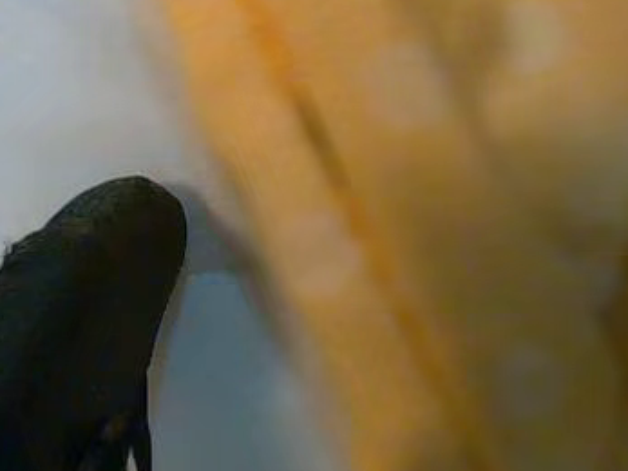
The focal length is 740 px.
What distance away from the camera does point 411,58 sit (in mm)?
97

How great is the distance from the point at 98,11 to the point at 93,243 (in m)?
0.048

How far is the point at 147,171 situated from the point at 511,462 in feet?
0.206

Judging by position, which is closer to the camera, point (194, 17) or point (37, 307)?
point (37, 307)

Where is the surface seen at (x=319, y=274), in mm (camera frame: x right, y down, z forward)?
(1, 5, 99)

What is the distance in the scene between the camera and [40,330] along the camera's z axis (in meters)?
0.069

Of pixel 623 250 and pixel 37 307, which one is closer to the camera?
pixel 37 307

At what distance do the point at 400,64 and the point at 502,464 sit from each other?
5.3 cm

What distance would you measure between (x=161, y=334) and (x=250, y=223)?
21 millimetres

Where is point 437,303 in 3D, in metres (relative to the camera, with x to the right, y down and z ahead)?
(0.016, 0.009, 0.096)

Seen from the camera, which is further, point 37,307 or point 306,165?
point 306,165

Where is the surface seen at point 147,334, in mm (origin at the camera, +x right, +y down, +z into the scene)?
(-19, 11, 90)

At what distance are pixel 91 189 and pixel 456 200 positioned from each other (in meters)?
0.048

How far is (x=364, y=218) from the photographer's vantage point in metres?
0.097

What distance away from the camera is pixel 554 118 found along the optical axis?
99mm

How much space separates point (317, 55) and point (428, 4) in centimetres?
1.7

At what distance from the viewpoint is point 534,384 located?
96mm

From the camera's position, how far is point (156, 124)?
108 millimetres

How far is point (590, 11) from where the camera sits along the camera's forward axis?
0.333 ft

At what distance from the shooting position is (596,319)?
9.8 centimetres

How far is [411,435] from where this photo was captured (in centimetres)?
9.7
